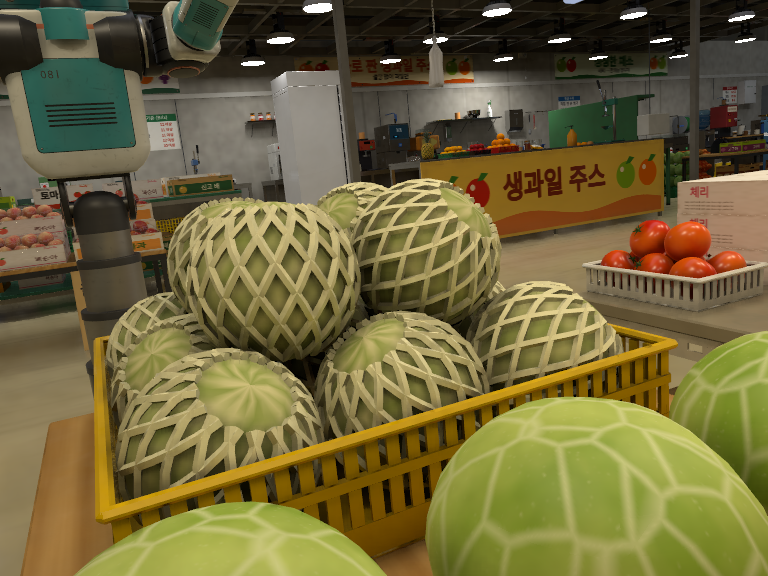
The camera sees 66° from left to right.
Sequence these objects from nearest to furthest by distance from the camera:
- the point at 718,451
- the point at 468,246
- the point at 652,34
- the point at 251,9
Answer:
the point at 718,451 < the point at 468,246 < the point at 251,9 < the point at 652,34

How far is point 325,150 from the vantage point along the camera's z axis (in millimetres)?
6529

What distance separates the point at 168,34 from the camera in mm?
1091

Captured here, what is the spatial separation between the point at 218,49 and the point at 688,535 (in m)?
1.139

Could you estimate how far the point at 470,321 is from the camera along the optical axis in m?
0.643

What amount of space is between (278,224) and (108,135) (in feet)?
2.681

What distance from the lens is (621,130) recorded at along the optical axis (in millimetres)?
7821

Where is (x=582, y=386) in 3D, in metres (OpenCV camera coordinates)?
(0.166, 0.082, 0.498)

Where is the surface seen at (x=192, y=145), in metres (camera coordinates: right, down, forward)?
(-2.544, -1.893, 7.899)

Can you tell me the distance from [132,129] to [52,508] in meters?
0.798

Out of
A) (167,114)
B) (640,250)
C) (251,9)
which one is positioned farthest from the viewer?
(167,114)

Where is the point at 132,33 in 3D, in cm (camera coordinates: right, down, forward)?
(-46.0, -46.5, 108.7)

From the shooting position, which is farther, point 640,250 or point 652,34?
point 652,34

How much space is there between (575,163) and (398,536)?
20.847 feet

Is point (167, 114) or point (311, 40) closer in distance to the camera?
point (167, 114)

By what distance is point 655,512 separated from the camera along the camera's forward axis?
25.4cm

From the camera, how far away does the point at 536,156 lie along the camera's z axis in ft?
19.816

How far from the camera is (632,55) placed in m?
11.040

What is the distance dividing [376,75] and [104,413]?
29.586 ft

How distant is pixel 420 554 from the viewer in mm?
431

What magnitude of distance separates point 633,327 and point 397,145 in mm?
7851

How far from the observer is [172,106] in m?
7.727

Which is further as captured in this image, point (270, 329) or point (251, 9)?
point (251, 9)
